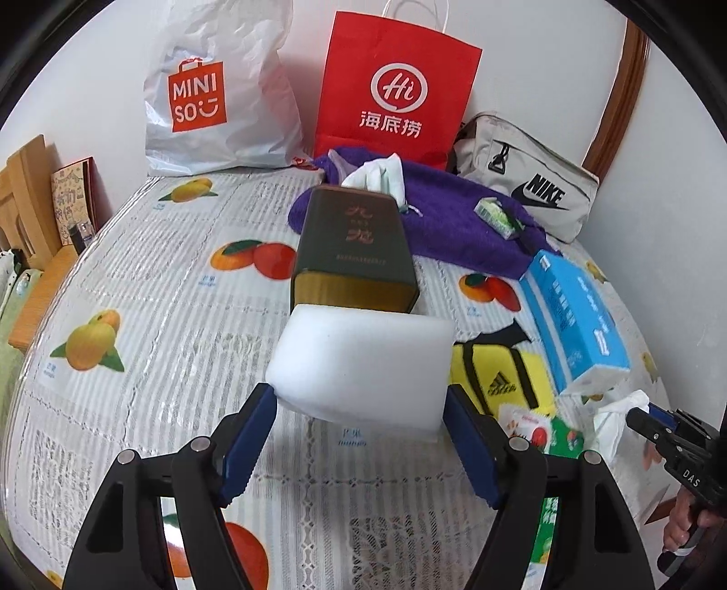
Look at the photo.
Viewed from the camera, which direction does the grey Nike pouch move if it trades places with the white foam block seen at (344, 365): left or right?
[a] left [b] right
[a]
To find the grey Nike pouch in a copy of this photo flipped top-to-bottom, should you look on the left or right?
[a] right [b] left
[a]
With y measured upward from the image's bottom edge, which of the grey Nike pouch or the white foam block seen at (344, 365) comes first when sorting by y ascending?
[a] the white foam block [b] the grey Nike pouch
[a]
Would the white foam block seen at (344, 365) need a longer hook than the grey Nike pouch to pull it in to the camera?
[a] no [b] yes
[a]
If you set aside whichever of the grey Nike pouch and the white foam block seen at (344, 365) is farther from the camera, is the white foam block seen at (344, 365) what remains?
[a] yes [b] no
[a]
